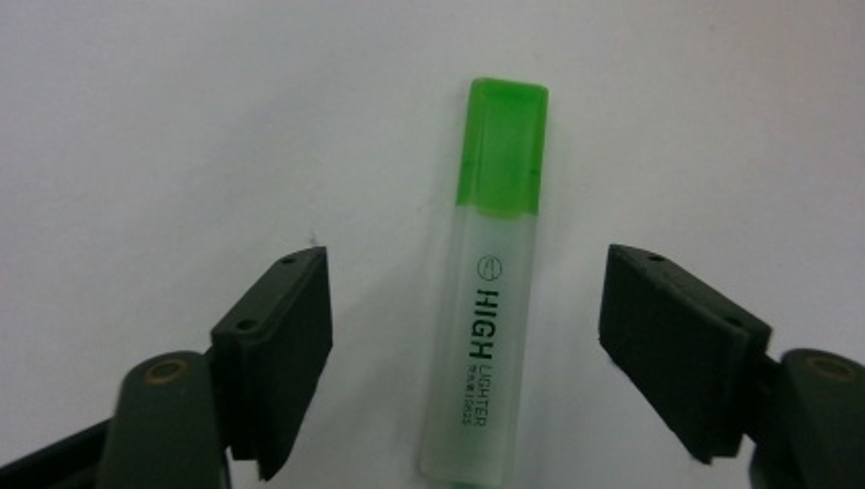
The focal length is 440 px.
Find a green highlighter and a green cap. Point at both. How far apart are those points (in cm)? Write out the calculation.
Green highlighter: pixel (466, 453), depth ≈ 12.1 cm
Green cap: pixel (502, 147), depth ≈ 13.0 cm
Difference across the image ≈ 8.7 cm
Depth difference = 13.0 − 12.1 = 0.9 cm
Distance = √(difference across the image² + depth difference²) = √(8.7² + 0.9²) = 8.7 cm
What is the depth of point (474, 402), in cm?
12.2
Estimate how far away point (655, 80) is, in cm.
14.6
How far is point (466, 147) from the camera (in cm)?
13.3
